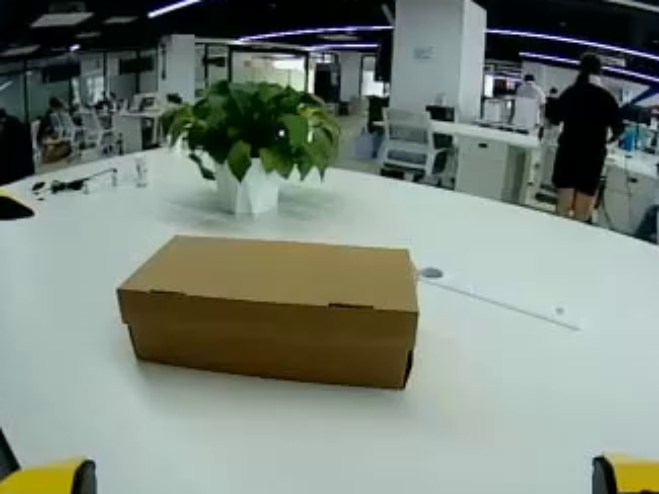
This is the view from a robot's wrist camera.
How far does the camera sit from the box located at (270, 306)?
Approx. 0.381 m

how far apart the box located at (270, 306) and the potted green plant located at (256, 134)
Approx. 0.538 m

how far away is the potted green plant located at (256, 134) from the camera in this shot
Approx. 0.830 m

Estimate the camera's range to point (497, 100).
Approx. 5.423 m

